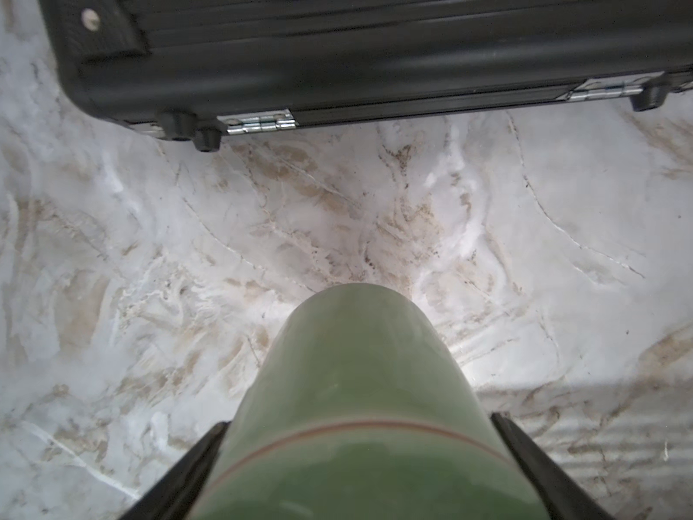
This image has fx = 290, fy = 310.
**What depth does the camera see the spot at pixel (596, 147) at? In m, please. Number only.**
0.166

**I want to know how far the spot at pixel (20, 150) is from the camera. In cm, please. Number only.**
19.2

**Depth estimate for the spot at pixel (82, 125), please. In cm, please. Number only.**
18.6

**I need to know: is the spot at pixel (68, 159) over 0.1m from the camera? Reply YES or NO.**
YES.

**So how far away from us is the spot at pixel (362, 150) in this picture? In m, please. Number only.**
0.177

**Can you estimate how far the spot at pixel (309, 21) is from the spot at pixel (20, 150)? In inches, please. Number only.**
7.9

